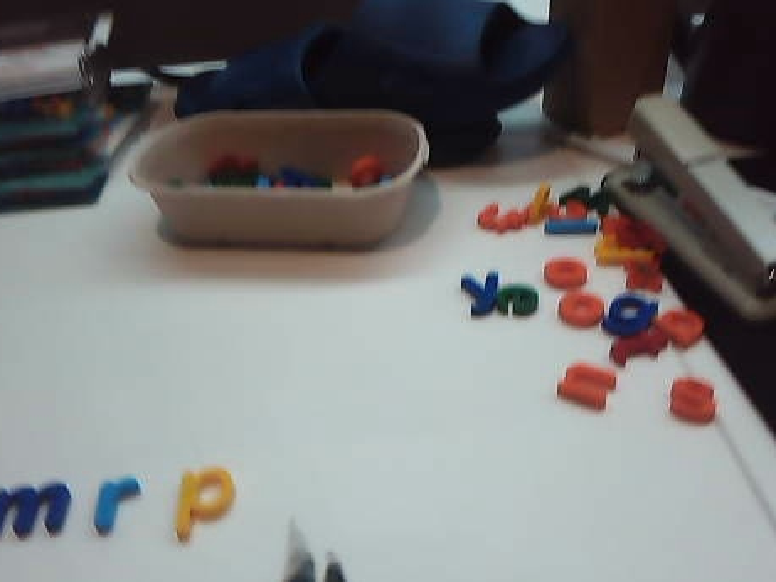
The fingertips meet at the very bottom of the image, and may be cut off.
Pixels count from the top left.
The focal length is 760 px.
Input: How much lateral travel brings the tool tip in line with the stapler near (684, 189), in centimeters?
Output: Approximately 17.0 cm right.
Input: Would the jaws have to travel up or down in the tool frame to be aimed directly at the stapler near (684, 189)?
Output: The gripper should go down.
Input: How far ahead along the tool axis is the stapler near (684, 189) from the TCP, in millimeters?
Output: Around 341 mm to go.
